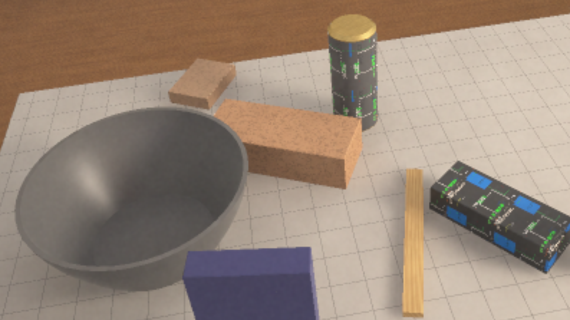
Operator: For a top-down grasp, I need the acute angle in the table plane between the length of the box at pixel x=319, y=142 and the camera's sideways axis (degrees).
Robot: Approx. 20°
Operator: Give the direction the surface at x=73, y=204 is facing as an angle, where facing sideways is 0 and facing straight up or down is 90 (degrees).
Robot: Approx. 29°
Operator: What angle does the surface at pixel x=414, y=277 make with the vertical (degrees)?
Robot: Approx. 90°
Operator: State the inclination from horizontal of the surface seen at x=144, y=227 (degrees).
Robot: Approx. 0°
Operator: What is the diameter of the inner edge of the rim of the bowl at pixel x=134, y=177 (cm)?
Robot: Approx. 20.3cm
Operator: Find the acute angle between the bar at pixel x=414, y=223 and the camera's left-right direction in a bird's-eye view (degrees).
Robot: Approx. 81°
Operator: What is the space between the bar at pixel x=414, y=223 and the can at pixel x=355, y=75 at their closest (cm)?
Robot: Approx. 8.1cm
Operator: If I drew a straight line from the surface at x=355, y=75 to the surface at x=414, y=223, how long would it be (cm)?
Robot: Approx. 17.4cm
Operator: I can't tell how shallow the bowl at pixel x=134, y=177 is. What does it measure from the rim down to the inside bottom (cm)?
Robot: Approx. 8.3cm
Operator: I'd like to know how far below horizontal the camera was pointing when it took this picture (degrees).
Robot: Approx. 43°
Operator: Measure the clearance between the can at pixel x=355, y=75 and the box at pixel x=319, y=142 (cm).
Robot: Approx. 2.1cm
